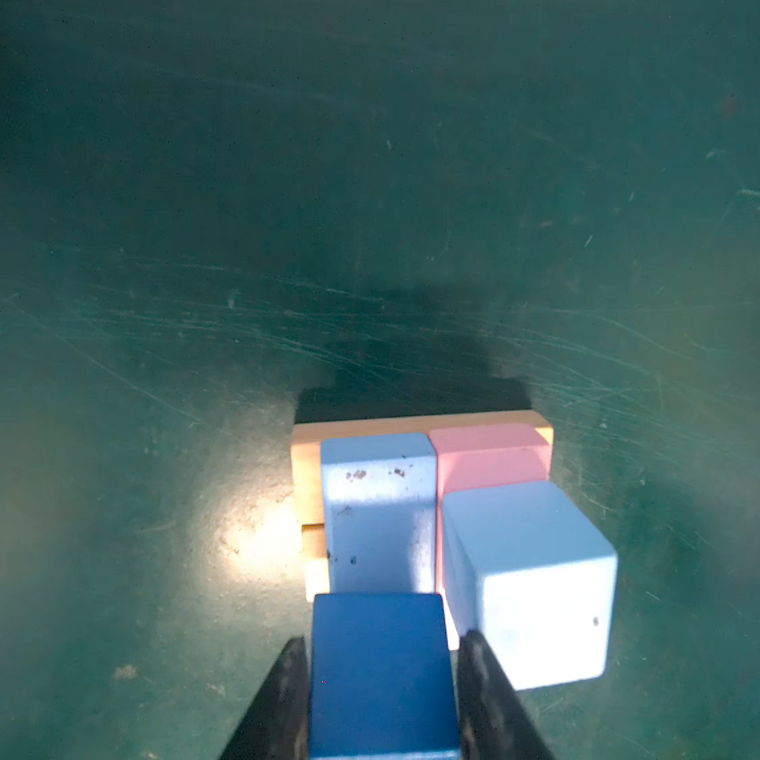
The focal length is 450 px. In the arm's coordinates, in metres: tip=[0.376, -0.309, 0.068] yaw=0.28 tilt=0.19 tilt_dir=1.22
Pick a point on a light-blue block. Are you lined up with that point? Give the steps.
Light-blue block: pixel (378, 470)
Going straight down, the gripper lands at: (377, 655)
Error right in the image ≈ 0.004 m
Error up in the image ≈ 0.025 m
Image right, in the arm's axes = (cos(yaw), sin(yaw)) = (cos(0.28), sin(0.28)) = (0.961, 0.276)
Image up, in the arm's axes = (-sin(yaw), cos(yaw)) = (-0.276, 0.961)
Move = error right × image right + error up × image up = 0.004 × (0.961, 0.276) + 0.025 × (-0.276, 0.961) = (-0.003, 0.025) m
New position = tip + move = (0.376, -0.309) + (-0.003, 0.025) = (0.373, -0.284) m
Length of the move = √((-0.003)² + 0.025²) = 0.025 m
Lined up (within 0.02 m)? 0.025 ≥ 0.02, so no
